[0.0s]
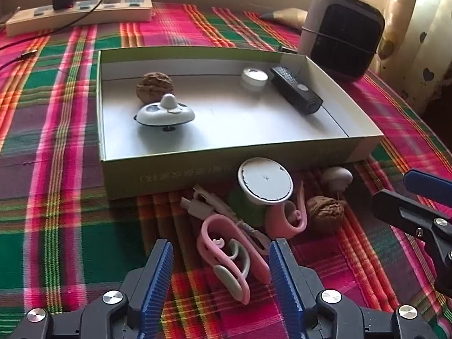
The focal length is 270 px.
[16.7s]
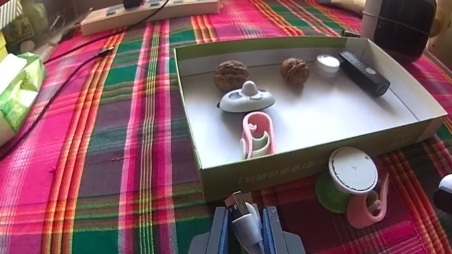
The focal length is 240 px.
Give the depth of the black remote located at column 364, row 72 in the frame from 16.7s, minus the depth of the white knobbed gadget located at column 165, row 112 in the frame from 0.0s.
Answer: 4.5 cm
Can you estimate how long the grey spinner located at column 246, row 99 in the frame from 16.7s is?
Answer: 4.1 cm
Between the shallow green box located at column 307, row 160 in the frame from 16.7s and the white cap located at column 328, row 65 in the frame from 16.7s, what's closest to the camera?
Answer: the shallow green box
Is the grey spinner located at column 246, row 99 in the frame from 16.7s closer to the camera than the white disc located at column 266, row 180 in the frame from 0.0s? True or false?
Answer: false
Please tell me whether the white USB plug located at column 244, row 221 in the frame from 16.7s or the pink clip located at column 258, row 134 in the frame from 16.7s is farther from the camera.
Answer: the pink clip
